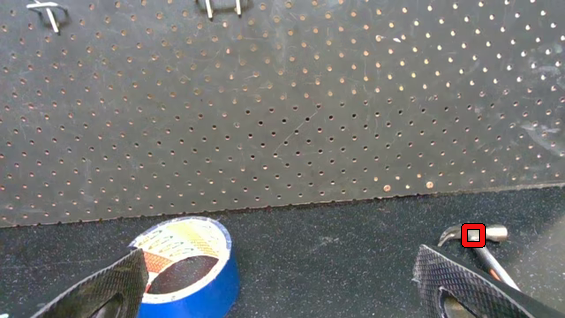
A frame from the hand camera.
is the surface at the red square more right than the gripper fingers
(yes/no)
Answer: yes
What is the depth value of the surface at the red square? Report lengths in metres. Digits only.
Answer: 0.275
